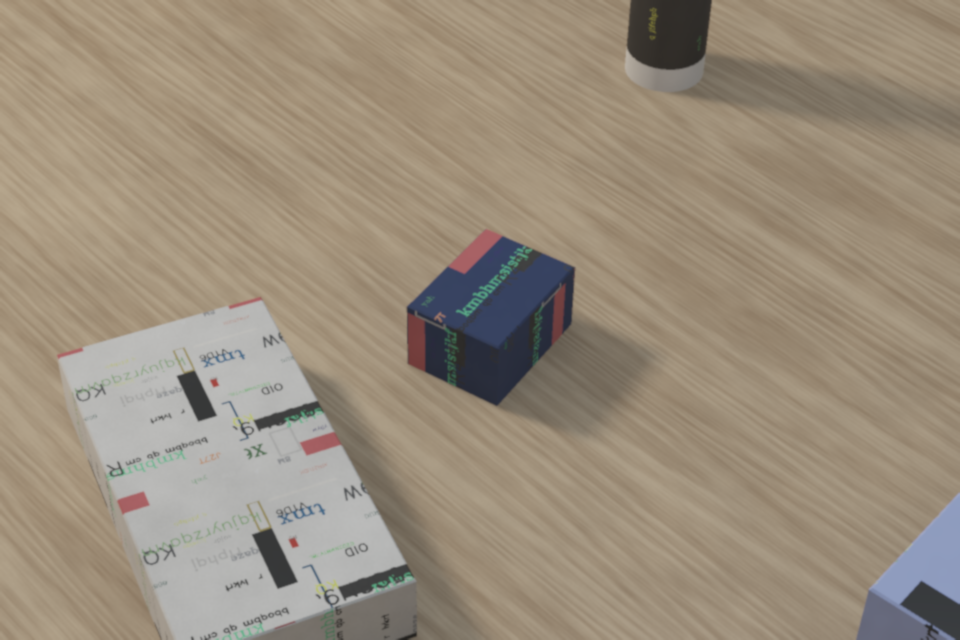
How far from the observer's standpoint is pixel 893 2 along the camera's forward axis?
1.08m

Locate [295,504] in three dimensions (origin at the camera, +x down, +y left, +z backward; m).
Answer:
(0.075, 0.075, -0.741)

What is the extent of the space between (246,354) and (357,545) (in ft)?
0.40

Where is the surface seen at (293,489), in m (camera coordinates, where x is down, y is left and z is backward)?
(0.069, 0.076, -0.747)

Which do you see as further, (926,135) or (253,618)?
(926,135)

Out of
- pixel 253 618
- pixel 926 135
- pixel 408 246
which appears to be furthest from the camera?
pixel 926 135

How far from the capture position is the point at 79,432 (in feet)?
2.64

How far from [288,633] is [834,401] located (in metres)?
0.29

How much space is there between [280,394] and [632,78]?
0.33 m

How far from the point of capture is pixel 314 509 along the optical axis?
739 millimetres

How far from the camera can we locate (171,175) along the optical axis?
37.51 inches

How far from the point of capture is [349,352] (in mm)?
858

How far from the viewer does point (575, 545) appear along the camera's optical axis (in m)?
0.78

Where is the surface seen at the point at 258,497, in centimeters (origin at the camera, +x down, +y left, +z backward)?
(7.2, 9.0, -74.3)

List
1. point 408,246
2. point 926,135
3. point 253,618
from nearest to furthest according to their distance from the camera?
point 253,618 → point 408,246 → point 926,135

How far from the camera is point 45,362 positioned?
2.789 ft

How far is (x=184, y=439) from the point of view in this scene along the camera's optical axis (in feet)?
2.51

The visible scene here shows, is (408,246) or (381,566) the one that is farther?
(408,246)

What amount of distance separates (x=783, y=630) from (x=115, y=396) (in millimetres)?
298

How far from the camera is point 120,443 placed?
2.506 ft

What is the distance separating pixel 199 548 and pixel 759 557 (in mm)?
234

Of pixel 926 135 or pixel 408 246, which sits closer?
pixel 408 246

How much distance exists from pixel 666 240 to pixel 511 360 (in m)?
0.14
